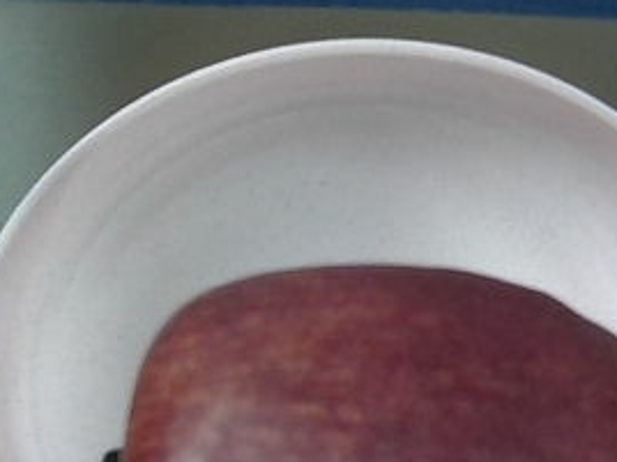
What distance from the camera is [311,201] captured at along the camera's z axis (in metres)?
0.265

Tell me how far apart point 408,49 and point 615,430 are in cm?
12.3

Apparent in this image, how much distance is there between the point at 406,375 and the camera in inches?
4.70

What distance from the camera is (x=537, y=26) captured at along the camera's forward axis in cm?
25.4

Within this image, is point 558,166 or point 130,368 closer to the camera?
point 558,166

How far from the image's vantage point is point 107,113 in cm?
26.3

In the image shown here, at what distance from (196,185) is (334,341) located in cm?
14.0

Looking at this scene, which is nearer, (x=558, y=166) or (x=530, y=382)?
(x=530, y=382)

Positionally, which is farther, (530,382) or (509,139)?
(509,139)

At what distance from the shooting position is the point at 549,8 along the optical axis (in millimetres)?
253

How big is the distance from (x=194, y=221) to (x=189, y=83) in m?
0.044

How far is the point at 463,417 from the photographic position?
0.383 ft

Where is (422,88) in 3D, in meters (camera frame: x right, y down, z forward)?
(0.026, -0.032, 0.241)

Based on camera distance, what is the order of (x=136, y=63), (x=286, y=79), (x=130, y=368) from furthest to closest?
(x=130, y=368)
(x=136, y=63)
(x=286, y=79)

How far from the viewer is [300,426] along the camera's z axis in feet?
0.380

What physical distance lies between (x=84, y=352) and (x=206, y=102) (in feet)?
0.256

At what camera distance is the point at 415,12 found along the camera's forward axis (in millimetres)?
253

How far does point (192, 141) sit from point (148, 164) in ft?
0.038

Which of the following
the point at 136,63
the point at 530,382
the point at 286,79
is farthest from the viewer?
the point at 136,63

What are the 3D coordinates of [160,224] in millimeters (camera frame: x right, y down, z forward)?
(-36, -2, 263)

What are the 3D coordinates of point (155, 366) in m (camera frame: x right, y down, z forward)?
(-0.019, 0.017, 0.134)

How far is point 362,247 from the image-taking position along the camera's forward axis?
269 mm
